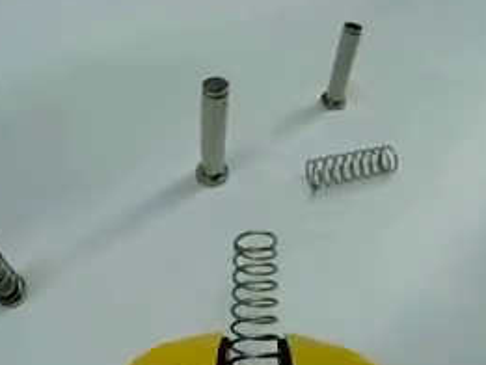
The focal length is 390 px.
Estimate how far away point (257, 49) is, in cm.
29.8
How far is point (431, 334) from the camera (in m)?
0.15
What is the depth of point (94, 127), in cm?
22.1
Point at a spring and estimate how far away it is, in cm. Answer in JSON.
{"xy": [254, 285], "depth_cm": 16.6}
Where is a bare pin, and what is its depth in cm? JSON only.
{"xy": [341, 66], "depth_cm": 23.5}
